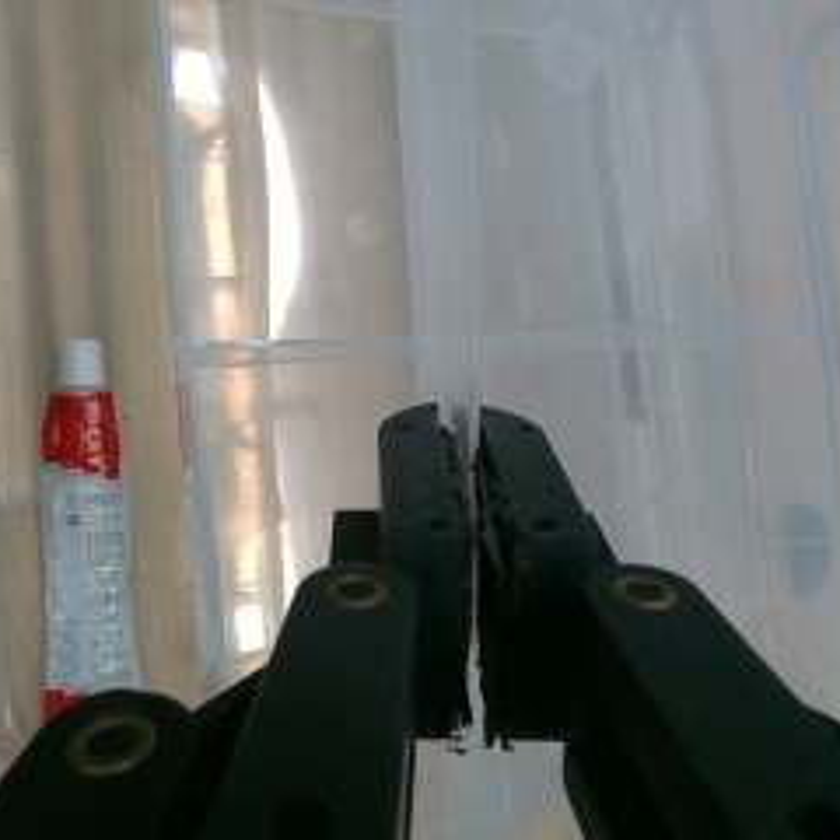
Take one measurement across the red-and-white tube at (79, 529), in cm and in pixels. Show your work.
Actual span ~ 2.5 cm
Endpoints: (43, 530), (127, 528)
Span in the image = sqrt((127 - 43)**2 + (530 - 528)**2) = 84 px
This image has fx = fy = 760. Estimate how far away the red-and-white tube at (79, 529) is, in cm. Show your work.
Distance = focal length * actual span / span in the image = 760 * 2.5 / 84 = 22.6 cm
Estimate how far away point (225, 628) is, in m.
0.275
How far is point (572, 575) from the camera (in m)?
0.079
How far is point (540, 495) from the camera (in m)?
0.087
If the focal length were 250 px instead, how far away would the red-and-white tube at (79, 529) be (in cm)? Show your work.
Distance = focal length * actual span / span in the image = 250 * 2.5 / 84 = 7.4 cm
